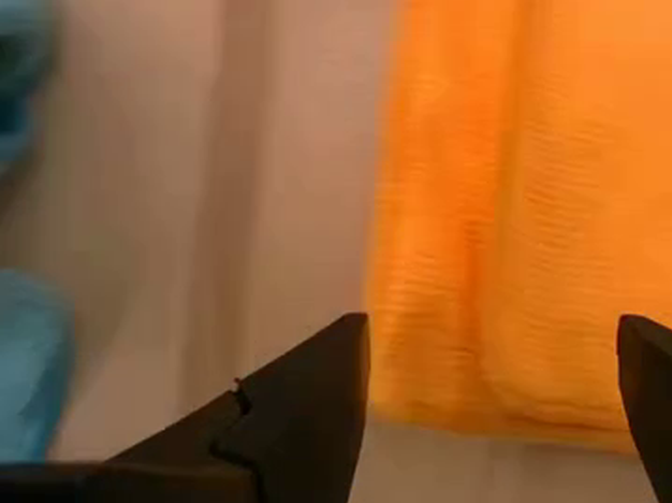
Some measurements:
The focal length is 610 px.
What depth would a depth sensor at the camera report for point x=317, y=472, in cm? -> 7.8 centimetres
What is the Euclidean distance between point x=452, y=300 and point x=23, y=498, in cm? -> 9.7 centimetres
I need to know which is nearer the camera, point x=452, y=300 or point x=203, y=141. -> point x=452, y=300
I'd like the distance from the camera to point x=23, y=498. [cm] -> 3.9 centimetres
